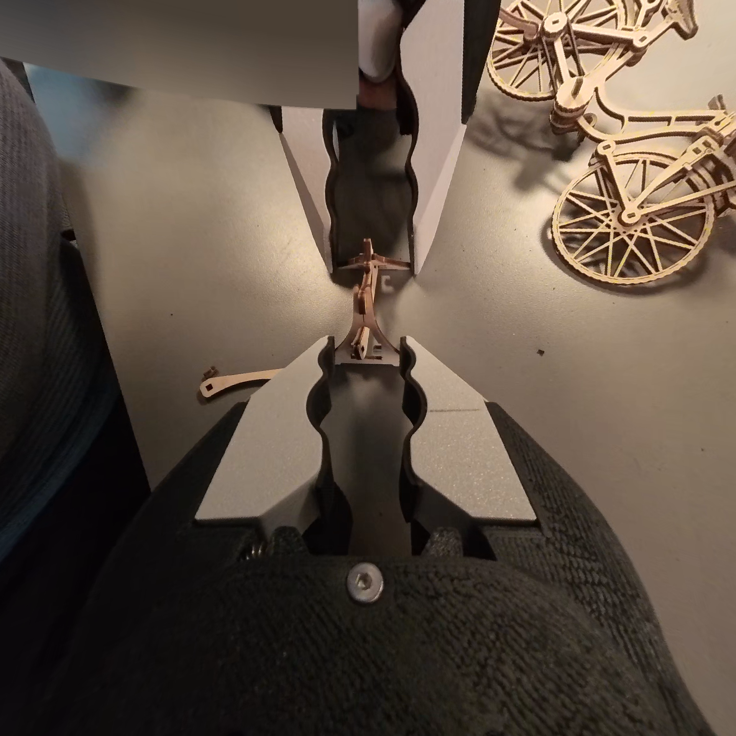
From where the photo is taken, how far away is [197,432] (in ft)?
0.497

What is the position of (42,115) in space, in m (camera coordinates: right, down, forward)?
(-0.253, -0.197, 0.240)

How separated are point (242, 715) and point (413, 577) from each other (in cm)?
2.7

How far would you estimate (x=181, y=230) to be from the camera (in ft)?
0.628

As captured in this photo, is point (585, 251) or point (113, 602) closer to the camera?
point (113, 602)

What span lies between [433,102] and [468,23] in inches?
1.02

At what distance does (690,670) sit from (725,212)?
0.199m

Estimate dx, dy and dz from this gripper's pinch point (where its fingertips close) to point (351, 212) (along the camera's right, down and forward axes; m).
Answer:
(-0.009, -0.078, 0.030)

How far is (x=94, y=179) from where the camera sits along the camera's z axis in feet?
0.698

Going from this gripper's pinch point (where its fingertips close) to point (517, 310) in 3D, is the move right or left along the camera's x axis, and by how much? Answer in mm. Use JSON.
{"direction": "right", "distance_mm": 75}

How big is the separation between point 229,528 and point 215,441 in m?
0.026

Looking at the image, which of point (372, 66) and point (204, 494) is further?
point (372, 66)

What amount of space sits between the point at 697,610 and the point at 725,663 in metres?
0.016

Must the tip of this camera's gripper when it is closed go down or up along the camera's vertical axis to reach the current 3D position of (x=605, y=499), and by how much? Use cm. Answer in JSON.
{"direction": "down", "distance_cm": 6.7}

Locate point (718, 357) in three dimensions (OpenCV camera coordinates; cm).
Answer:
(15.7, -0.5, 13.9)

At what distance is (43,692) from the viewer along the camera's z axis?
177 millimetres

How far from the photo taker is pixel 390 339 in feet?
0.514

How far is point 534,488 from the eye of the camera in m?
0.069

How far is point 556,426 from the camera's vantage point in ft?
0.448

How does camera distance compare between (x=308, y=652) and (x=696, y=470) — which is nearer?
(x=308, y=652)

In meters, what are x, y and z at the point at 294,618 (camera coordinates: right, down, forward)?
(-0.011, 0.037, 0.046)

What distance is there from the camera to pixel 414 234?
147 millimetres

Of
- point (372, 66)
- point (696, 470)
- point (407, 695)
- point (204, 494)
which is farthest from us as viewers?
point (372, 66)

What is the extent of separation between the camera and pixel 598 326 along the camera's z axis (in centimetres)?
14.8

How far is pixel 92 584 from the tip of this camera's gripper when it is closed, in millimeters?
229

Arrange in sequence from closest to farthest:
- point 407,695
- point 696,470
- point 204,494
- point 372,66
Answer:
1. point 407,695
2. point 204,494
3. point 696,470
4. point 372,66

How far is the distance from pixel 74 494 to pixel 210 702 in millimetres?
228
